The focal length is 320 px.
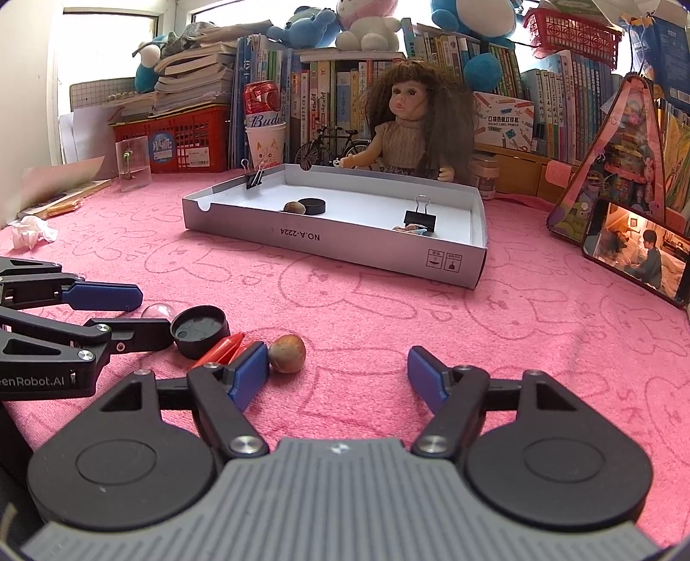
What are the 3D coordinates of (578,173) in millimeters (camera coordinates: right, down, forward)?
(301, -128, 312)

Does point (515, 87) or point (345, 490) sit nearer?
point (345, 490)

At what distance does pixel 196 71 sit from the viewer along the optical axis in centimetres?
54.4

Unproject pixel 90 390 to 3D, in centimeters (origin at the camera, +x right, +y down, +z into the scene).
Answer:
(-10.7, 5.0, 10.0)

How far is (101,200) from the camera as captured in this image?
47.2 centimetres

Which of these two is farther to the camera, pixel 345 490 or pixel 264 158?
pixel 264 158

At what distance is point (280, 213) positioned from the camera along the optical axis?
0.271 metres

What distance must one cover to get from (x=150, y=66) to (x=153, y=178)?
30.9cm

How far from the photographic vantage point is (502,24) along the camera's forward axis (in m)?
0.448

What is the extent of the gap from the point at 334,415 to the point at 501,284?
0.186 meters

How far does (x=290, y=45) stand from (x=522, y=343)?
70.4 centimetres

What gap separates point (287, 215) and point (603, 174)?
39.2cm

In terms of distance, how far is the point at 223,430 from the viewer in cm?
6.0

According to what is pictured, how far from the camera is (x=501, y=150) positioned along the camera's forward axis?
1.624 ft

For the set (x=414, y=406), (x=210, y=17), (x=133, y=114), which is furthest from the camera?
(x=210, y=17)

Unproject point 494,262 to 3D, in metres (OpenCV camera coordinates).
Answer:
(0.149, -0.012, 0.288)

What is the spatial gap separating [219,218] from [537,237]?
378 mm

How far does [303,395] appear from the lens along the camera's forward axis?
0.491ft

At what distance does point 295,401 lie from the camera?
14.6 centimetres

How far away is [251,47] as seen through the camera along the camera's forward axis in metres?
0.519

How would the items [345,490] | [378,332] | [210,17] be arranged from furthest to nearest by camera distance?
[210,17], [378,332], [345,490]

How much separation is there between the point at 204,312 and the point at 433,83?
44.0cm

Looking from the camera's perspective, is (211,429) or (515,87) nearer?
(211,429)
